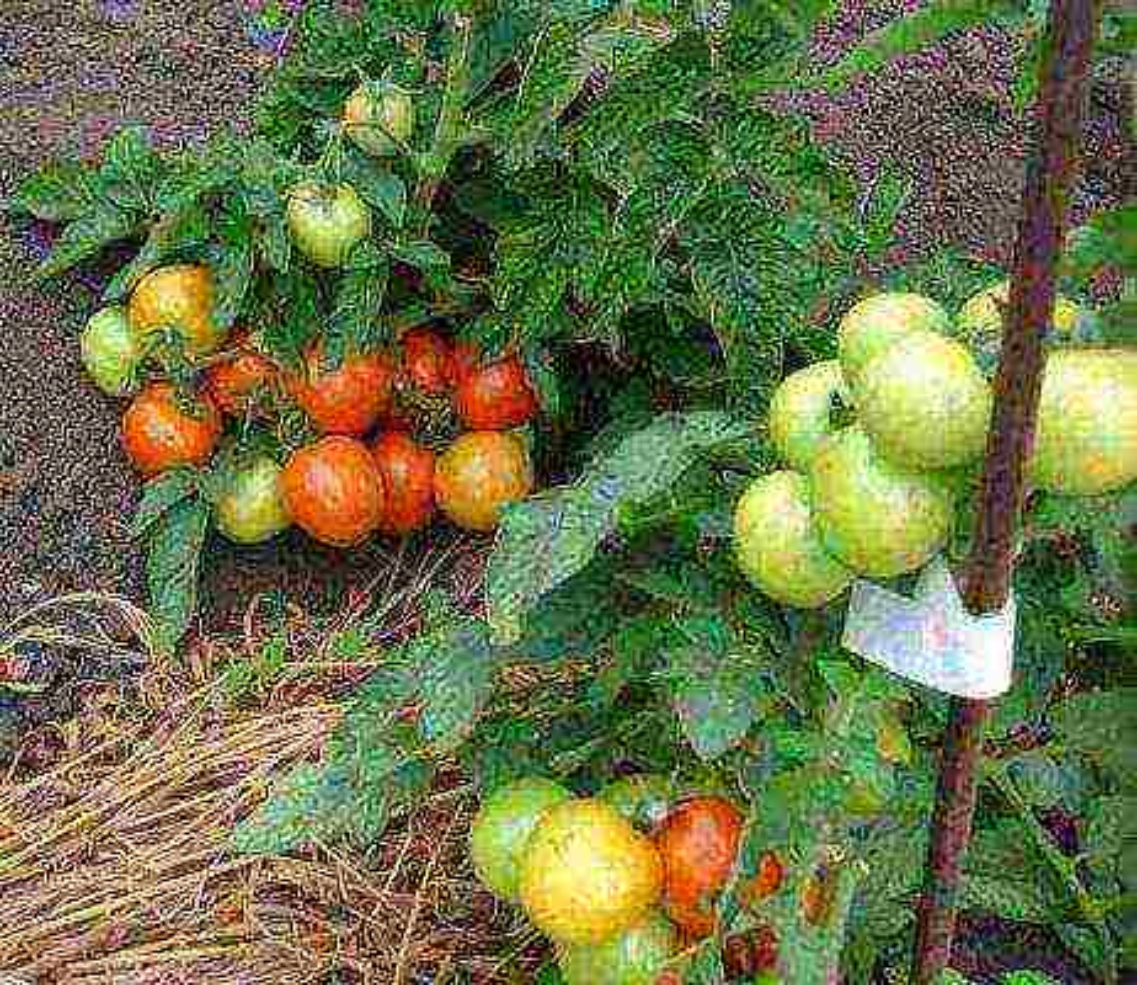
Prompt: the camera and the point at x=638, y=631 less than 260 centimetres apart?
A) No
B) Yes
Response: B) Yes

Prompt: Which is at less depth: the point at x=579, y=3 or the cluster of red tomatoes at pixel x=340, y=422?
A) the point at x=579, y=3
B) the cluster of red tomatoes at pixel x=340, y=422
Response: A) the point at x=579, y=3

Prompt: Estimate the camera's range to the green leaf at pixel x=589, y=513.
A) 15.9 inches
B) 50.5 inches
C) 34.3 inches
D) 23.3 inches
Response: B) 50.5 inches

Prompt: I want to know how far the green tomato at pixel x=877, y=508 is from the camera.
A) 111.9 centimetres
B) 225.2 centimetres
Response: A) 111.9 centimetres

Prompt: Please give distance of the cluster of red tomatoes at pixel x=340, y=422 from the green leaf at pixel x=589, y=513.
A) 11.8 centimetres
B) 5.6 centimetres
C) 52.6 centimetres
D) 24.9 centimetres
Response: C) 52.6 centimetres

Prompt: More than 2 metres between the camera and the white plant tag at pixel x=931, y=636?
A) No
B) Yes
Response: A) No

